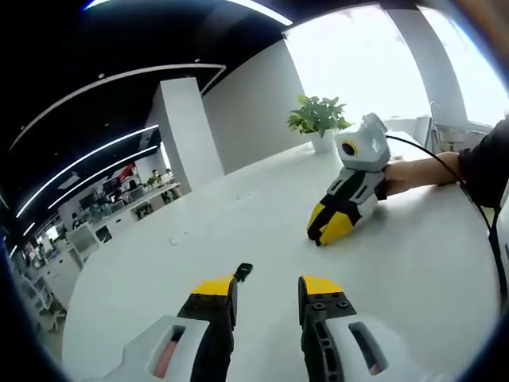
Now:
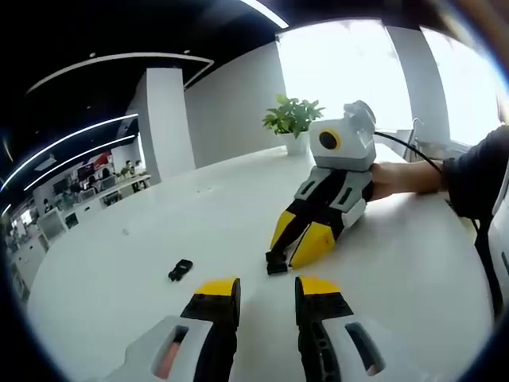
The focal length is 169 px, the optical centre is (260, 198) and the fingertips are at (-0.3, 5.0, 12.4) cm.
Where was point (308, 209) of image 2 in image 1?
[334, 202]
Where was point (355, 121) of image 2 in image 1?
[368, 132]
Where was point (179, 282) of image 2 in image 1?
[243, 282]
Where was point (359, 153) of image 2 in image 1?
[372, 158]
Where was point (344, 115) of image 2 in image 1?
[360, 127]
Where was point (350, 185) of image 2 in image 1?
[366, 183]
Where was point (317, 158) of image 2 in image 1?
[343, 161]
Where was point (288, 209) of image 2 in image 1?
[321, 202]
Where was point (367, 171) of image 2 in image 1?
[380, 172]
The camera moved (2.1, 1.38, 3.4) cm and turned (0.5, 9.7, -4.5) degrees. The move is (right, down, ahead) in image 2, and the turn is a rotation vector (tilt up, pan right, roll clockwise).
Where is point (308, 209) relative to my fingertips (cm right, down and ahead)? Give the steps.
Same point in image 1: (334, 202)
Lens distortion: small
Without the rotation = (334, 202) rotated by (-0.5, -9.7, 4.5) degrees = (301, 208)
Disparity in x = 301 - 308 = -7 px, too small to triangulate
Depth ≈ 18.5 cm
Right of the camera ≈ 5.4 cm
Down from the camera ≈ 1.3 cm
Offset = (right, down, depth) - fingertips = (5.4, 1.3, 18.5) - (-0.3, 5.0, 12.4) = (5.7, -3.7, 6.1) cm
Between the fingers? no
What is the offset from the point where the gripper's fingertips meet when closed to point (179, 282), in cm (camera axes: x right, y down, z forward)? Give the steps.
Same point in image 1: (243, 282)
Lens distortion: too large to triangulate
Depth ≈ 14.8 cm
Right of the camera ≈ -8.7 cm
Down from the camera ≈ 9.0 cm
Offset = (right, down, depth) - fingertips = (-8.7, 9.0, 14.8) - (-0.3, 5.0, 12.4) = (-8.4, 4.0, 2.4) cm
Between the fingers? no
